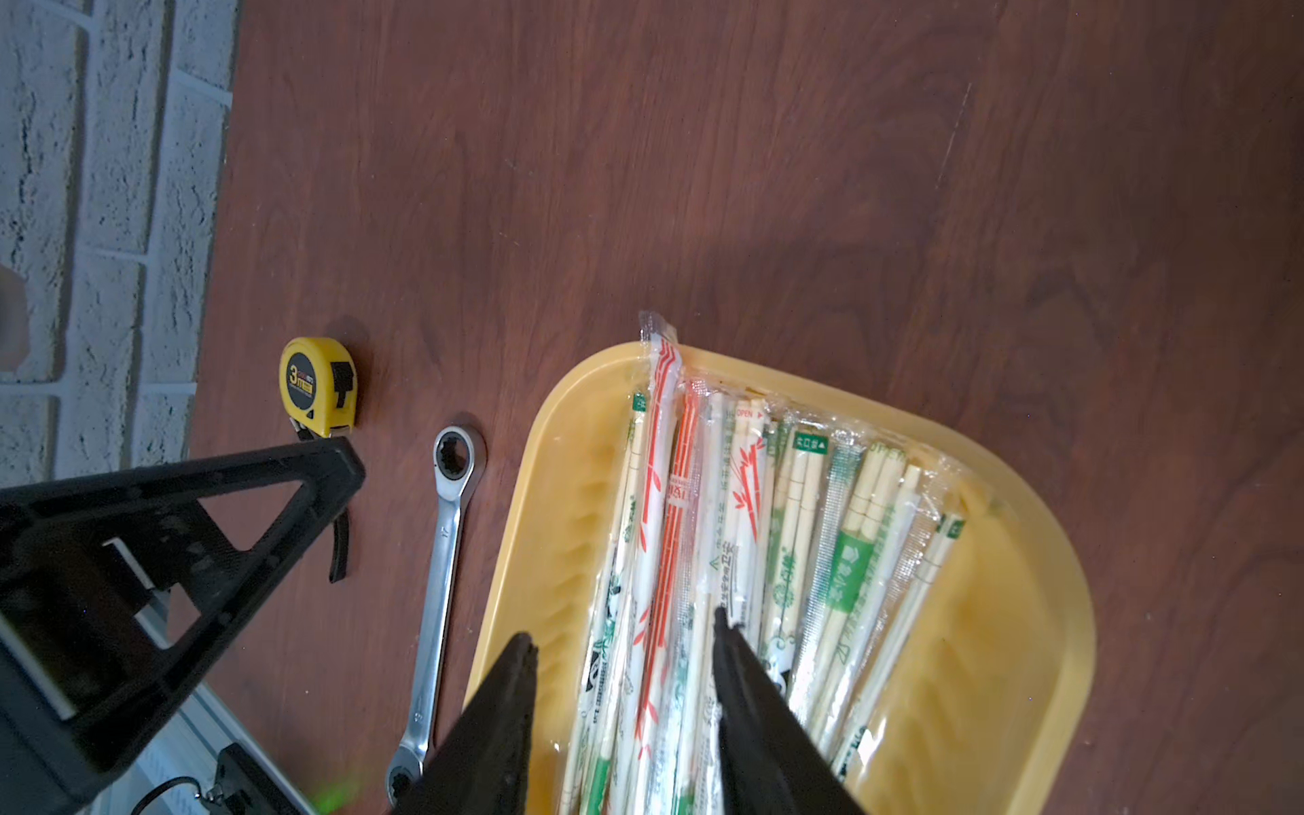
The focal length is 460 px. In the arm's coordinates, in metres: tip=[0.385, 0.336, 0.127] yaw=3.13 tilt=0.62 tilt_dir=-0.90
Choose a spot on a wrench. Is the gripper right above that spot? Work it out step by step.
Wrench: pixel (459, 471)
Going straight down, the gripper lands at: (735, 543)
Error right in the picture ≈ -0.162 m
Error up in the picture ≈ 0.015 m
Picture right, in the arm's axes = (cos(yaw), sin(yaw)) = (cos(3.13), sin(3.13)) = (-1.000, 0.012)
Picture up, in the arm's axes = (-sin(yaw), cos(yaw)) = (-0.012, -1.000)
Move = error right · picture right + error up · picture up = -0.162 · (-1.000, 0.012) + 0.015 · (-0.012, -1.000) = (0.162, -0.017) m
Target = tip + move = (0.385, 0.336) + (0.162, -0.017) = (0.547, 0.319) m
Length of the move = √(0.162² + (-0.017)²) = 0.163 m
Lined up (within 0.02 m)? 0.163 ≥ 0.02, so no
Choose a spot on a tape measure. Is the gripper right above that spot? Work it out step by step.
Tape measure: pixel (319, 375)
Going straight down, the gripper lands at: (735, 543)
Error right in the picture ≈ -0.258 m
Error up in the picture ≈ 0.067 m
Picture right, in the arm's axes = (cos(yaw), sin(yaw)) = (cos(3.13), sin(3.13)) = (-1.000, 0.012)
Picture up, in the arm's axes = (-sin(yaw), cos(yaw)) = (-0.012, -1.000)
Move = error right · picture right + error up · picture up = -0.258 · (-1.000, 0.012) + 0.067 · (-0.012, -1.000) = (0.257, -0.070) m
Target = tip + move = (0.385, 0.336) + (0.257, -0.070) = (0.642, 0.266) m
Length of the move = √(0.257² + (-0.070)²) = 0.266 m
Lined up (within 0.02 m)? 0.266 ≥ 0.02, so no
